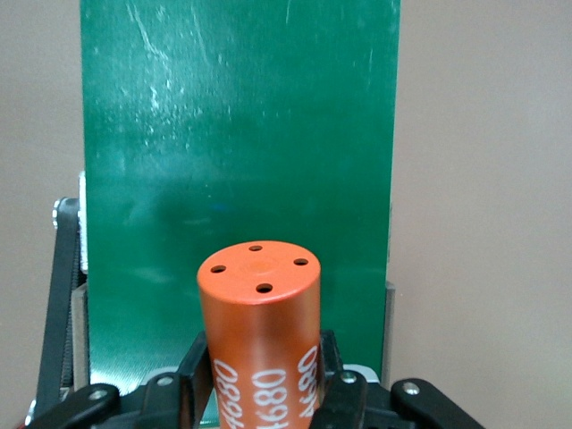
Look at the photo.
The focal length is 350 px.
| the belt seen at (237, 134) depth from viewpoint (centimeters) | 16.6 |
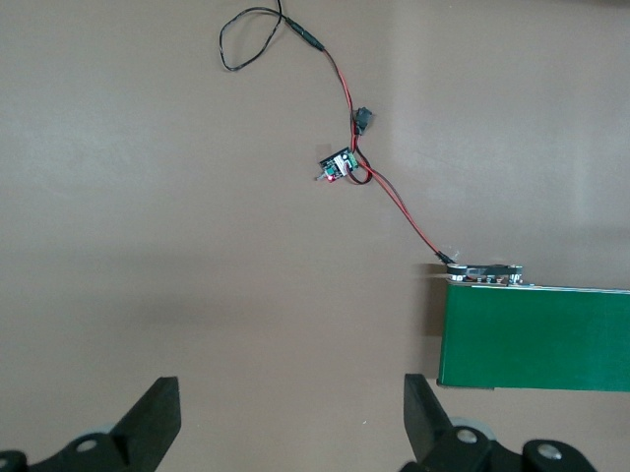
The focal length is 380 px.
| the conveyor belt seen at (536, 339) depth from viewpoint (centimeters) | 54.4 |
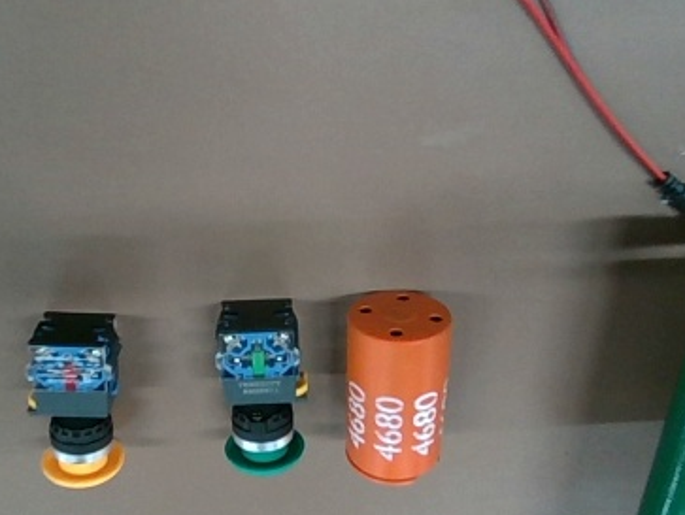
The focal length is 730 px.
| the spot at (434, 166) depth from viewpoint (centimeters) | 31.2 |
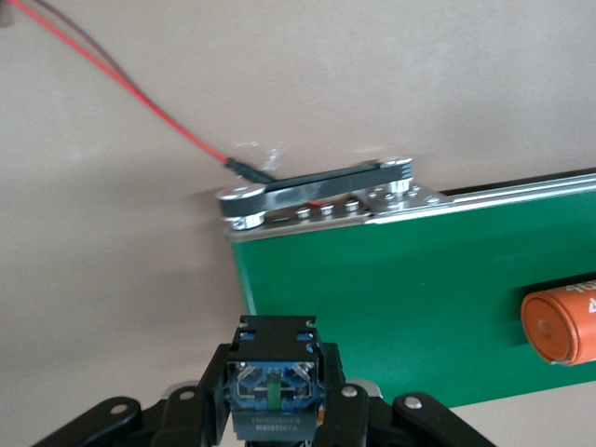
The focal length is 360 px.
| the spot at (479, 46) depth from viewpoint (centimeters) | 24.7 |
